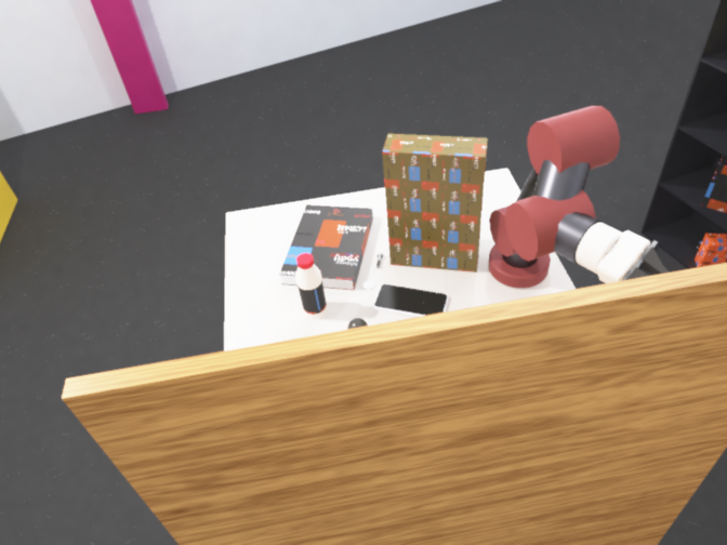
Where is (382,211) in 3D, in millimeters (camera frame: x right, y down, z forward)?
(45, -144, 1400)

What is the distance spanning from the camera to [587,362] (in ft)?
1.94

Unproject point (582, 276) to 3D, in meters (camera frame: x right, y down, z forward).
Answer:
(0.808, 0.014, 2.177)

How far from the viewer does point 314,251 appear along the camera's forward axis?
1.28 metres

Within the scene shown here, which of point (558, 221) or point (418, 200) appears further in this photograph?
point (418, 200)

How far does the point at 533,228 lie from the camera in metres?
0.87

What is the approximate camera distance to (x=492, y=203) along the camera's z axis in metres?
1.39

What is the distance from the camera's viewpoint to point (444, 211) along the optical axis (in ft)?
3.73

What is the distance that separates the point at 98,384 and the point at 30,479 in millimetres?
1581

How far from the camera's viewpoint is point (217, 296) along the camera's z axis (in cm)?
225.8

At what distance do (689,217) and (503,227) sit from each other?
1597 millimetres

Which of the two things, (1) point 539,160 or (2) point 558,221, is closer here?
(2) point 558,221

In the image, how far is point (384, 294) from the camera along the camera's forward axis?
3.944 feet

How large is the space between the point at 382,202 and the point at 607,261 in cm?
68.1

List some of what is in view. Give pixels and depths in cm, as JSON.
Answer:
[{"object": "phone", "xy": [409, 301], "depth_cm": 118.4}, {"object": "bottle", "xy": [311, 288], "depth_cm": 111.9}, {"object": "box", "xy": [434, 200], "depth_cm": 112.3}, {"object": "book", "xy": [330, 244], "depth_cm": 128.7}]

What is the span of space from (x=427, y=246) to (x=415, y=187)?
0.486 ft

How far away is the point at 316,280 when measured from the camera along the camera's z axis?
3.658 ft
